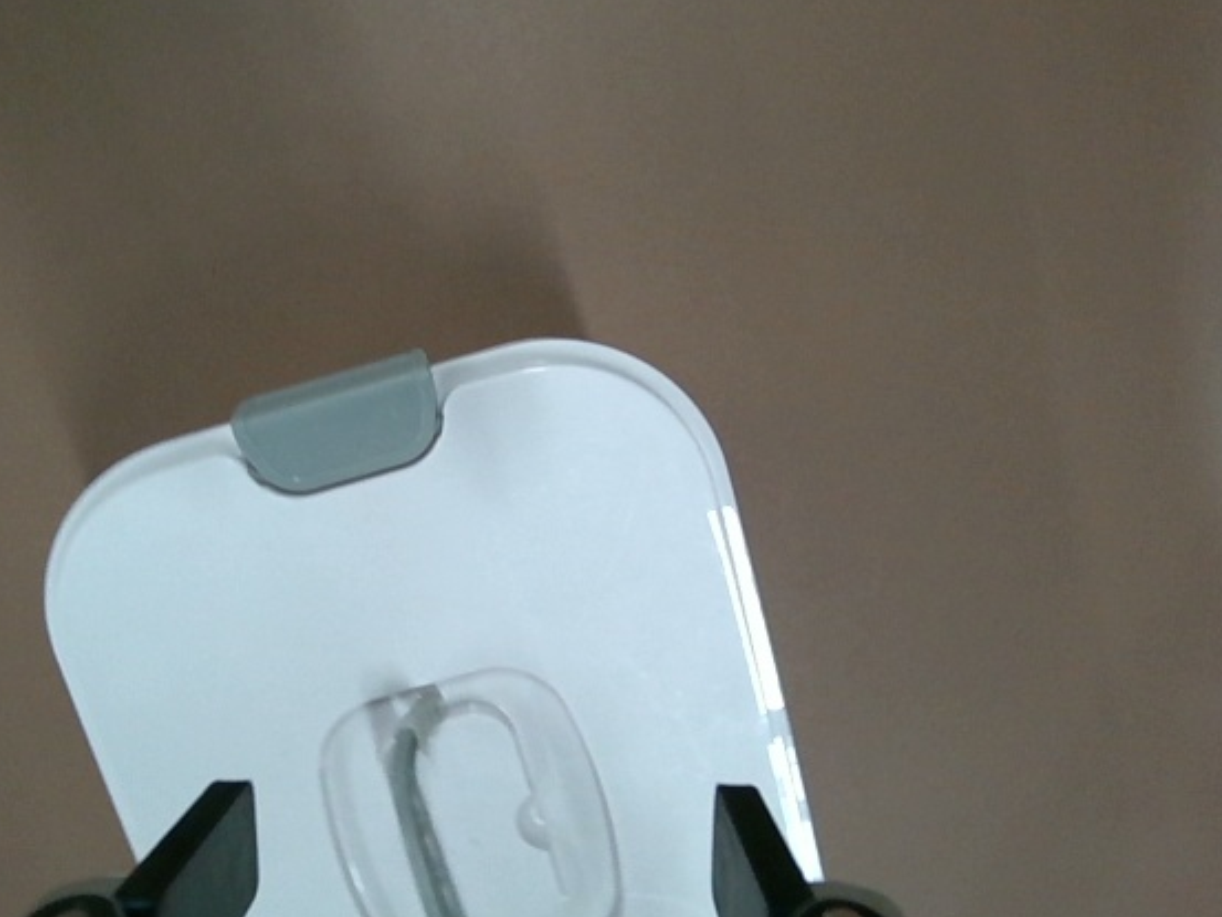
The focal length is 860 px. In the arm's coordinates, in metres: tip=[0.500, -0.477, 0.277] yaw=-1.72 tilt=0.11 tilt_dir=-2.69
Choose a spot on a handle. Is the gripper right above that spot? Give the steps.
Handle: pixel (476, 823)
Where the gripper would land: (482, 628)
Offset right in the image ≈ -0.005 m
Offset up in the image ≈ -0.075 m
Image right, in the arm's axes = (cos(yaw), sin(yaw)) = (cos(-1.72), sin(-1.72)) = (-0.149, -0.989)
Image up, in the arm's axes = (-sin(yaw), cos(yaw)) = (0.989, -0.149)
Move = offset right × image right + offset up × image up = -0.005 × (-0.149, -0.989) + (-0.075) × (0.989, -0.149) = (-0.073, 0.016) m
Target = tip + move = (0.500, -0.477) + (-0.073, 0.016) = (0.427, -0.461) m
Distance to move = √((-0.073)² + 0.016²) = 0.075 m
Lined up (within 0.02 m)? 0.075 ≥ 0.02, so no
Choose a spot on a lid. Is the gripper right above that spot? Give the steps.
Lid: pixel (485, 549)
Where the gripper would land: (482, 628)
Offset right in the image ≈ 0.002 m
Offset up in the image ≈ 0.028 m
Image right, in the arm's axes = (cos(yaw), sin(yaw)) = (cos(-1.72), sin(-1.72)) = (-0.149, -0.989)
Image up, in the arm's axes = (-sin(yaw), cos(yaw)) = (0.989, -0.149)
Move = offset right × image right + offset up × image up = 0.002 × (-0.149, -0.989) + 0.028 × (0.989, -0.149) = (0.027, -0.006) m
Target = tip + move = (0.500, -0.477) + (0.027, -0.006) = (0.527, -0.483) m
Distance to move = √(0.027² + (-0.006)²) = 0.028 m
Lined up (within 0.02 m)? 0.028 ≥ 0.02, so no
